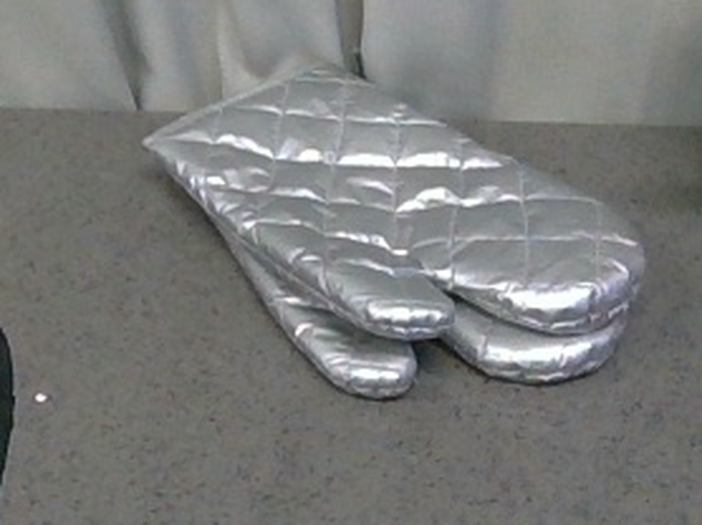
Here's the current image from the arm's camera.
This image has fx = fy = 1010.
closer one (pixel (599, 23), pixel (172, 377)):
Pixel (172, 377)
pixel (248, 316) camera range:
0.524 m
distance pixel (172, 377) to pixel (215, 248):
0.100 m
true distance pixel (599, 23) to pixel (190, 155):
0.279 m
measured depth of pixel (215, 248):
0.564 m
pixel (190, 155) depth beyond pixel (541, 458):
0.104 m
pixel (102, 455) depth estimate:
0.448 m
